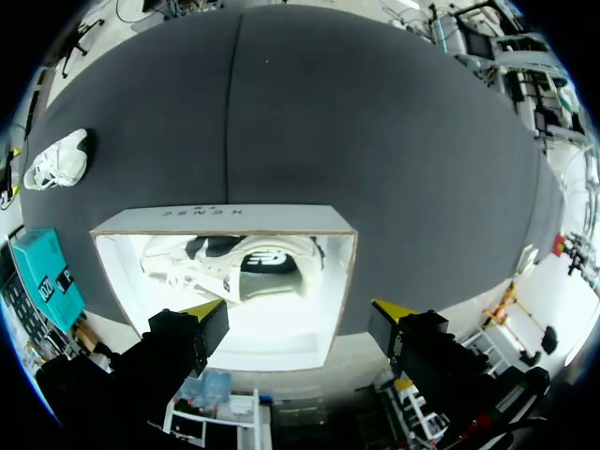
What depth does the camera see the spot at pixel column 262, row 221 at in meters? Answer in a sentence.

The spot at pixel column 262, row 221 sits 0.230m from the camera.

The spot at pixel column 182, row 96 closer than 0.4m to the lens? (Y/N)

Y

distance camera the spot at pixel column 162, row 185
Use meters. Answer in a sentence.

From where the picture was taken, the spot at pixel column 162, row 185 is about 0.253m away.

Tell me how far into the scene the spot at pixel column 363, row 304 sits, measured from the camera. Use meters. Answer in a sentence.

From the viewpoint of this photo, the spot at pixel column 363, row 304 is 0.391m away.

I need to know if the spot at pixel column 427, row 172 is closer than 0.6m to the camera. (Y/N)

Y

